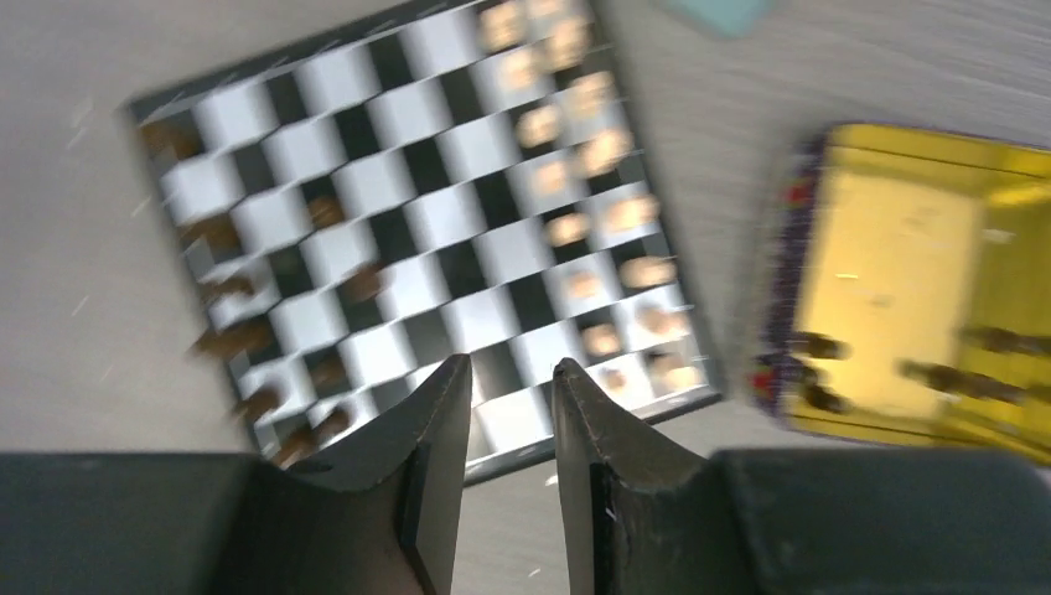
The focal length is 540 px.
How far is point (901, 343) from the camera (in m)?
0.333
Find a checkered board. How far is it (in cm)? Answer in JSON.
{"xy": [369, 114], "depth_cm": 30.8}
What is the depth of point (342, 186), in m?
0.310
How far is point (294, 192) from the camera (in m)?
0.310
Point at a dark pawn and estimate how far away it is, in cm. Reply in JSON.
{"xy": [260, 403], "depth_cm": 31.4}
